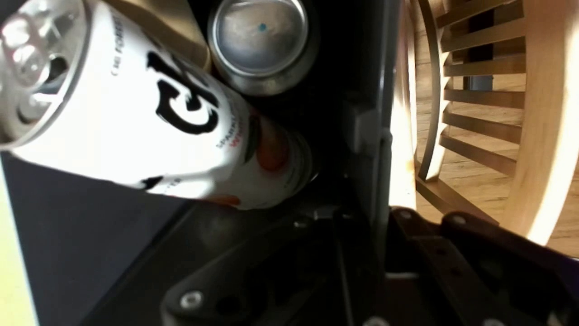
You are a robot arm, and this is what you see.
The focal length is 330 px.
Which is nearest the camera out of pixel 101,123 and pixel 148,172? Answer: Pixel 101,123
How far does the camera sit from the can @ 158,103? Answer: 0.111 m
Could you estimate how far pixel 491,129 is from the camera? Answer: 0.499 m
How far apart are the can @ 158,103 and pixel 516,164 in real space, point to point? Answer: 0.466 m
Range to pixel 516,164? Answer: 0.433 m
